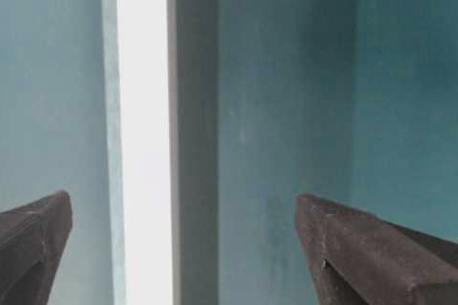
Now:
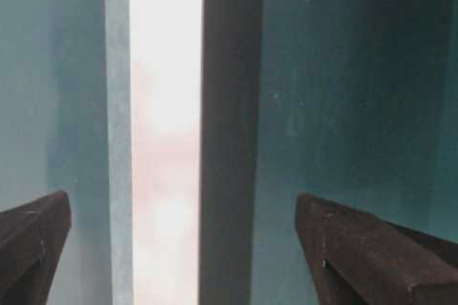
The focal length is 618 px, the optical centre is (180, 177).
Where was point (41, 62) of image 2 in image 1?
[55, 90]
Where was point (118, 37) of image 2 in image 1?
[113, 72]
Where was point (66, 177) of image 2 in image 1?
[72, 178]
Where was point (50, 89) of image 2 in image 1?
[62, 111]
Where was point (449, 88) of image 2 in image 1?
[361, 110]
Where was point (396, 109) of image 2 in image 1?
[322, 126]
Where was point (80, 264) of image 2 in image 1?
[83, 246]
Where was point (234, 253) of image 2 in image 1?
[202, 237]
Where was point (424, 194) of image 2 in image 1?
[346, 191]
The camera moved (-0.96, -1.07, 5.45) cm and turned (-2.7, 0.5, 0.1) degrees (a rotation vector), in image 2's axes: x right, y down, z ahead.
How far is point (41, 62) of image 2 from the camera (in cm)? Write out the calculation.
Same point in image 1: (55, 90)
Lens distortion: small
Without the rotation = (55, 90) rotated by (2.7, -0.5, -0.1) degrees = (48, 60)
Disparity in x = 48 - 41 = 7 px, too small to triangulate
Depth by eye ~ 17.1 cm
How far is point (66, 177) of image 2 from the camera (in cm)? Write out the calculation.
Same point in image 1: (72, 178)
Lens distortion: small
Without the rotation = (72, 178) rotated by (2.7, -0.5, -0.1) degrees = (66, 149)
Disparity in y = 149 - 177 = -28 px
Pixels from centre = 149 - 177 = -28 px
Depth = (focal length * move down - pixels from centre * move ahead) / disparity = (618 * (-1.07) - (-28) * 5.45) / (-28) = (-661.26 - (-152.6)) / (-28) = -508.66 / (-28) = 18.2 cm
